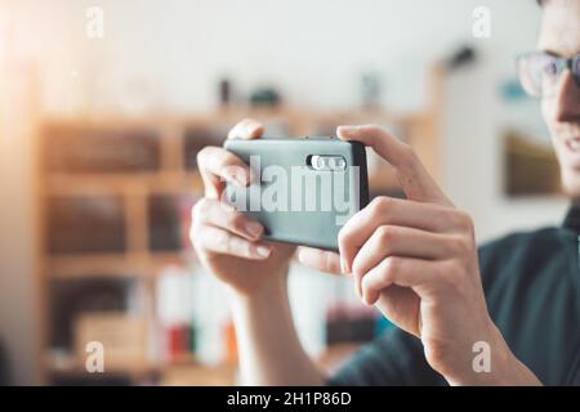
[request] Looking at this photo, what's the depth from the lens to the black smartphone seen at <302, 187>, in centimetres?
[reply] I'd estimate 108.3 cm.
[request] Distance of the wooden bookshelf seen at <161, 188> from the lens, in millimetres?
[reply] The camera is 3662 mm from the wooden bookshelf seen at <161, 188>.
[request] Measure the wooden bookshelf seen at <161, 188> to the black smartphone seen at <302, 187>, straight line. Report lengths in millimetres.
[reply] Best guess: 2624 mm.
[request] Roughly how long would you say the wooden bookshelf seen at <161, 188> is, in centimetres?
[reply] 155.4 cm or so.
